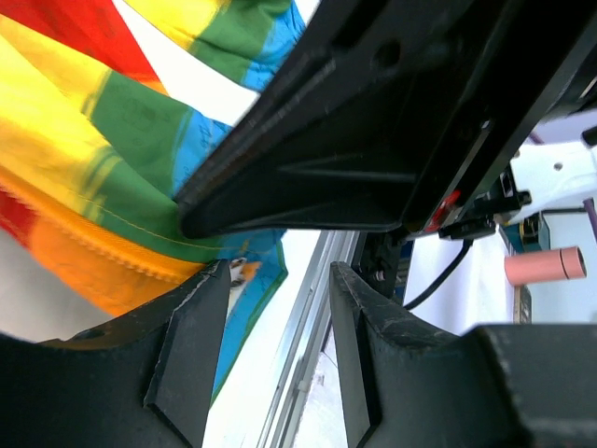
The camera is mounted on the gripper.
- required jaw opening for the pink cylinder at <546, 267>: 6.2 cm.
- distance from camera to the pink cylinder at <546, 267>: 73.5 cm.
